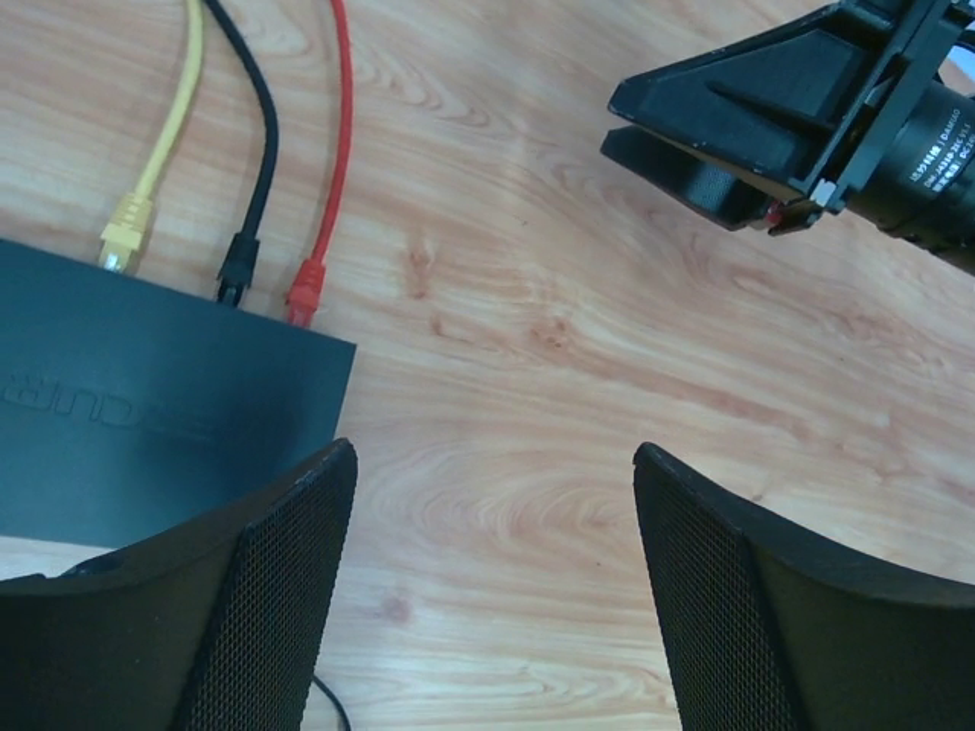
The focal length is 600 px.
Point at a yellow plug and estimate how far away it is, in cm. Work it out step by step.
Pixel: (124, 236)
Endpoints: (109, 270), (139, 195)
Size in the image = √((139 - 109)² + (270 - 195)²) = 81 px
Actual size ≈ 3.3 cm
Depth = focal length · actual size / size in the image = 600 · 3.3 / 81 = 24.4 cm
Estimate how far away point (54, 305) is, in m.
0.210
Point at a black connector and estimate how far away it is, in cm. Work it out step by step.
Pixel: (238, 267)
Endpoints: (226, 303), (248, 237)
Size in the image = √((248 - 226)² + (303 - 237)²) = 70 px
Actual size ≈ 3.1 cm
Depth = focal length · actual size / size in the image = 600 · 3.1 / 70 = 26.6 cm
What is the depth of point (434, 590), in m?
0.295
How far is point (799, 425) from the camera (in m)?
0.444
